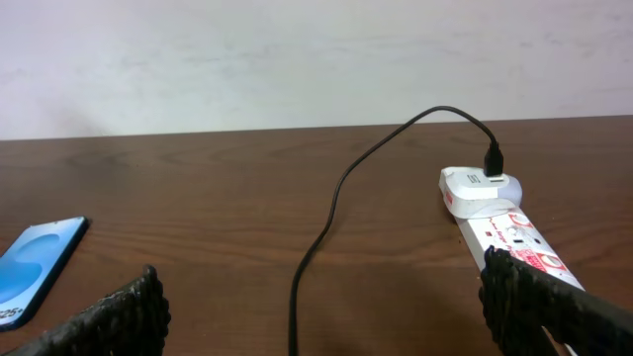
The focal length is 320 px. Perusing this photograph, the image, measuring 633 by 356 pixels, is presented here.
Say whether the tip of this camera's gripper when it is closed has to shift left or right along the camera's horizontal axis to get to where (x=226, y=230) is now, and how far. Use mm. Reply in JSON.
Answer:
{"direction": "left", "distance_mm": 101}

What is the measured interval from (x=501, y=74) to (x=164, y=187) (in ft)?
1.913

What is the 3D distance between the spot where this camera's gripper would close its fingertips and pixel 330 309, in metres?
0.200

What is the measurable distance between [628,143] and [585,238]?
27.1cm

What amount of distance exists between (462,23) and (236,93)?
0.406 metres

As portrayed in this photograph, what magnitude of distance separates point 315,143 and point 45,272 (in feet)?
1.299

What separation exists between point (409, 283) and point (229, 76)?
0.474m

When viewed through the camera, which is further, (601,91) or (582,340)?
(601,91)

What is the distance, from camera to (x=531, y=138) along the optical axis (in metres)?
0.517

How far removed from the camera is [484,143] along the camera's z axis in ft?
1.683

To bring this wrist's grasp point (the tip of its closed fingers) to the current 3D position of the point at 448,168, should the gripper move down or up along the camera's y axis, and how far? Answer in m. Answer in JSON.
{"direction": "up", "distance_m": 0.045}

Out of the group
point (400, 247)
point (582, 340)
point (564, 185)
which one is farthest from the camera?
point (564, 185)

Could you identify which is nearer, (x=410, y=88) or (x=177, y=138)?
(x=410, y=88)

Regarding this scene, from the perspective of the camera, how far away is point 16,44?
0.593m

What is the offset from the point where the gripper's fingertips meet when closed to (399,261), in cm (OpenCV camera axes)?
(8.5, 4.9, 22.3)

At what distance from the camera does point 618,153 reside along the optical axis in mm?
457

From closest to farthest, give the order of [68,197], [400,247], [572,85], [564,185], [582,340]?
[582,340] → [400,247] → [564,185] → [68,197] → [572,85]

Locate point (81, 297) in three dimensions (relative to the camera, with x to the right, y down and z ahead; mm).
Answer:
(-225, 117, 308)

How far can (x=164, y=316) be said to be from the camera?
0.312 feet

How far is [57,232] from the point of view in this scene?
38.6cm

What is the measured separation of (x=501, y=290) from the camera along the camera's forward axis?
0.084 metres

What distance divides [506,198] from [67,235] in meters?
0.489

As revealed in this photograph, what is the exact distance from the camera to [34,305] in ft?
0.985

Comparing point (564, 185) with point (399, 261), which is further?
point (564, 185)

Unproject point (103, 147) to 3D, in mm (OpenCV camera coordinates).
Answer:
(-410, -56, 621)

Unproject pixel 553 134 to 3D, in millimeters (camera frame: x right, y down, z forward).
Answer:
(393, -68, 521)

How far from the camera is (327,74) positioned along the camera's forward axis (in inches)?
22.58
